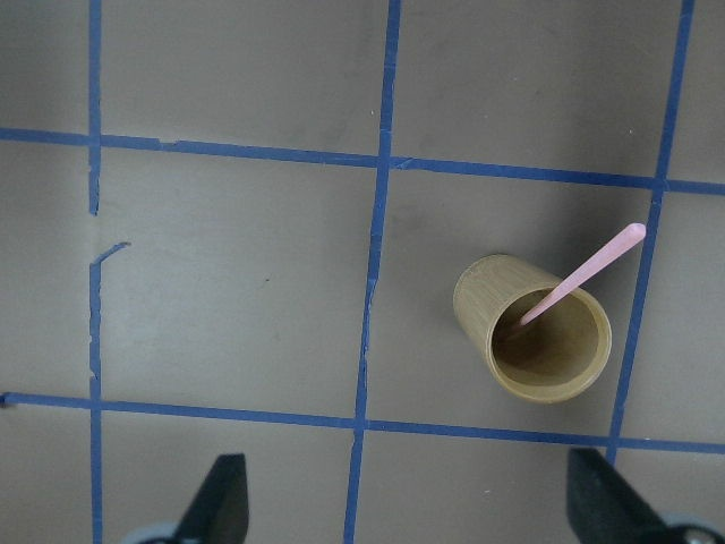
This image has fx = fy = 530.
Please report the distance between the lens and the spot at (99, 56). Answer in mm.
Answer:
roughly 433 mm
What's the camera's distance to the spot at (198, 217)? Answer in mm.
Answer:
roughly 456 mm
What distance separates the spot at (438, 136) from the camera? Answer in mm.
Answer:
roughly 444 mm
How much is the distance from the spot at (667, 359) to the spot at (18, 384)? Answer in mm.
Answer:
roughly 596 mm
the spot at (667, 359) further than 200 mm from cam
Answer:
yes
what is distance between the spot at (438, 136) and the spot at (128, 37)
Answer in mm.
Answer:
roughly 268 mm
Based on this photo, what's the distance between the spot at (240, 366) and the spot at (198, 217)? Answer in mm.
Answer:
roughly 139 mm
